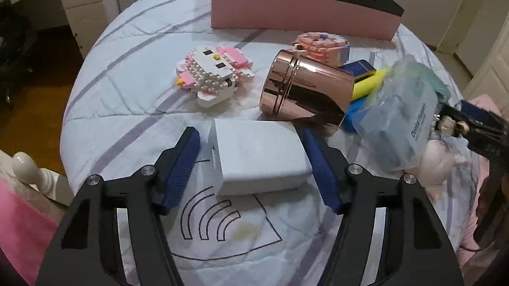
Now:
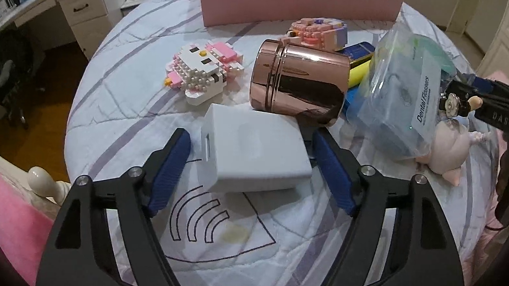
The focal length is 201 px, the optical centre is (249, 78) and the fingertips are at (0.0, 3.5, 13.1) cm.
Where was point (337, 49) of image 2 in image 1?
[339, 65]
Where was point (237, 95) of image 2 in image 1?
[245, 100]
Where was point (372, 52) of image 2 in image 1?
[369, 70]
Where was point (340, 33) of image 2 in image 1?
[343, 51]
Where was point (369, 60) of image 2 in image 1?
[367, 78]
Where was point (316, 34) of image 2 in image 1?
[322, 50]
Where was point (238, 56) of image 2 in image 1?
[248, 63]
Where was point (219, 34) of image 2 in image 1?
[226, 37]
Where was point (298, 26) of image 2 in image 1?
[305, 40]
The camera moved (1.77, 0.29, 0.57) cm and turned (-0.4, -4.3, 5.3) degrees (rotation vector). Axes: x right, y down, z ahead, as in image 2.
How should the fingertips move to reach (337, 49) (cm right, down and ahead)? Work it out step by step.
In image 1: (339, 65)
Lens distortion: small
Without the rotation = (339, 65) rotated by (0.4, 4.3, -5.3) degrees = (356, 54)
Disparity in x = 356 - 337 = 19 px
Pixels from centre = 356 - 249 = 107 px
Depth = (focal length * move right - pixels from centre * move ahead) / disparity = (201 * 1.77 - 107 * 0.57) / 19 = (355.77 - 60.99) / 19 = 294.78 / 19 = 15.5 cm
Right of the camera: about 7.4 cm
Down from the camera: about -2.4 cm
Offset = (right, down, depth) - fingertips = (7.4, -2.4, 15.5) - (0.0, 3.5, 13.1) = (7.4, -5.9, 2.4) cm
Is that point where the fingertips would close? no
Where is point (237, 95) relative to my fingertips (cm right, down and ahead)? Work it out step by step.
In image 1: (245, 100)
Lens distortion: small
Without the rotation = (245, 100) rotated by (0.4, 4.3, -5.3) degrees = (262, 98)
Disparity in x = 262 - 237 = 25 px
Pixels from centre = 262 - 249 = 13 px
Depth = (focal length * move right - pixels from centre * move ahead) / disparity = (201 * 1.77 - 13 * 0.57) / 25 = (355.77 - 7.41) / 25 = 348.36 / 25 = 13.9 cm
Right of the camera = (x - centre x) * depth / focal length = (237 - 249) * 13.9 / 201 = -0.8 cm
Down from the camera = (y - centre y) * depth / focal length = (95 - 78) * 13.9 / 201 = 1.2 cm
Offset = (right, down, depth) - fingertips = (-0.8, 1.2, 13.9) - (0.0, 3.5, 13.1) = (-0.8, -2.3, 0.8) cm
Is that point where the fingertips would close? no
